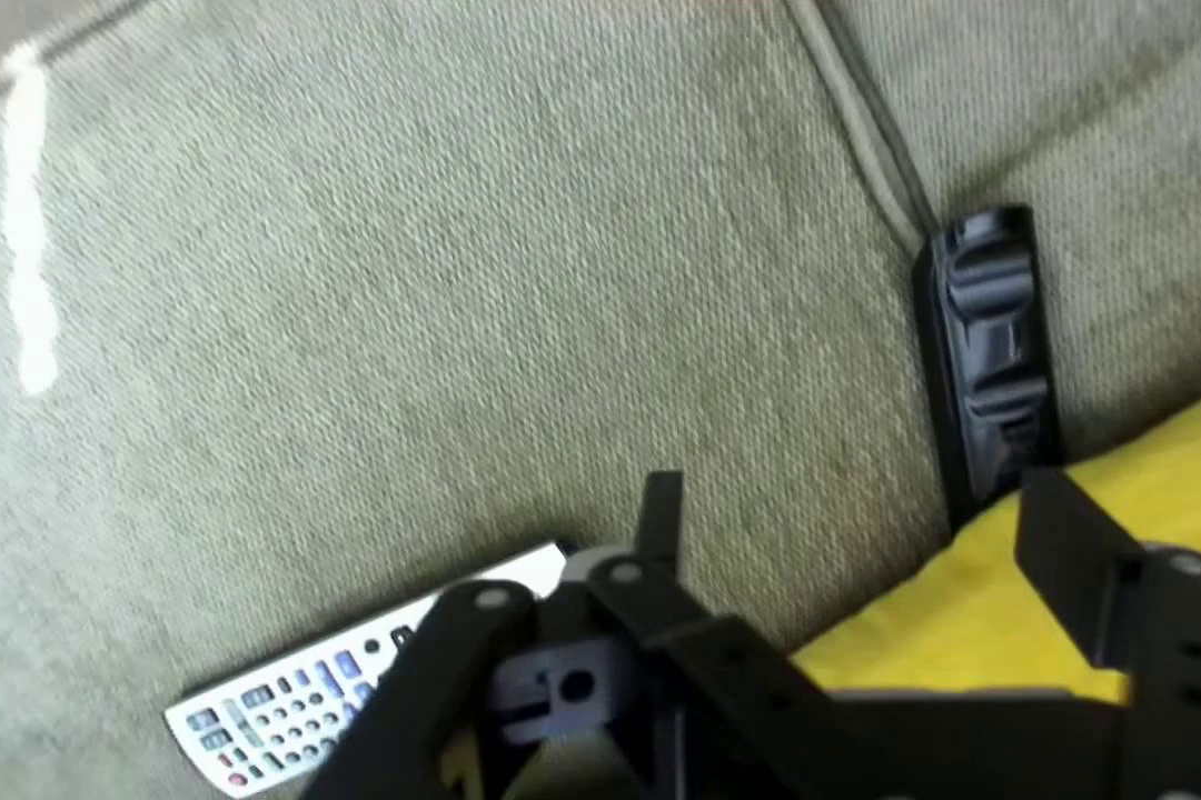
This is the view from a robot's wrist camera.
> What's the black remote at [992, 355]'s width? Give it in inches.
1.7 in
> the depth at the black remote at [992, 355]? Give it in inches.
11.5 in
> What's the camera depth reading for the silver remote at [291, 706]? Give it in inches.
13.1 in
> What is the longest dimension of the black remote at [992, 355]? Give it in inches.
4.0 in
